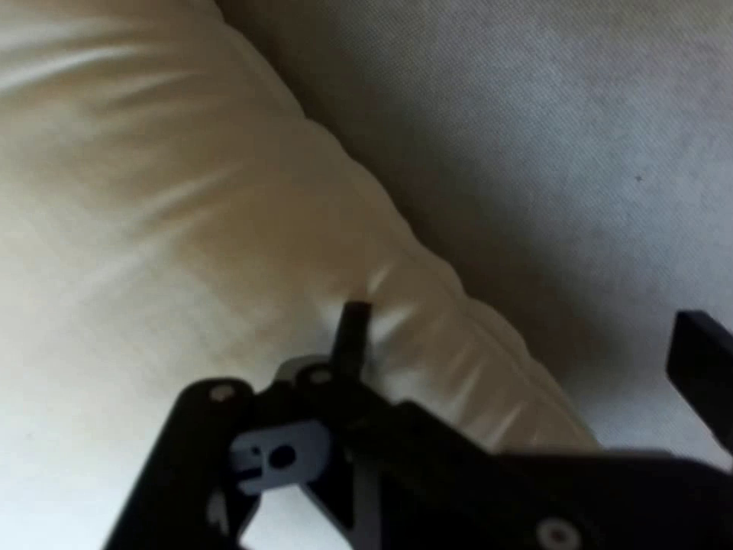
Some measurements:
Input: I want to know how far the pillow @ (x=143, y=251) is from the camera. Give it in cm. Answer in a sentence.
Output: In this image, the depth of the pillow @ (x=143, y=251) is roughly 14.6 cm.
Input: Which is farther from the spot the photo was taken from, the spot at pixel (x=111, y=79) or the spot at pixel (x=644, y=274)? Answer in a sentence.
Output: Of the spot at pixel (x=111, y=79) and the spot at pixel (x=644, y=274), the one farther from the camera is the spot at pixel (x=644, y=274).
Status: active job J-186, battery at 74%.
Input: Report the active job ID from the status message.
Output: J-186
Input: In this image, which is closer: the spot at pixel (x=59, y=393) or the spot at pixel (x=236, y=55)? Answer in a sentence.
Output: Of the spot at pixel (x=236, y=55) and the spot at pixel (x=59, y=393), the one nearer the lens is the spot at pixel (x=59, y=393).
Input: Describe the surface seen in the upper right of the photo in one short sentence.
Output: It is a plain greyish woven fabric surface.
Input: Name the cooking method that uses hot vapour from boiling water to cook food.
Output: Steaming
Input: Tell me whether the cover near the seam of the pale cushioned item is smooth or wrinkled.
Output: Wrinkled
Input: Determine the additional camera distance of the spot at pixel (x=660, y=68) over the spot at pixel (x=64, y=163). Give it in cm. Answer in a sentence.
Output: The depth of the spot at pixel (x=660, y=68) minus the depth of the spot at pixel (x=64, y=163) comes out to 5.2 cm.
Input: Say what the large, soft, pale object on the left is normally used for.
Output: Resting your head or back
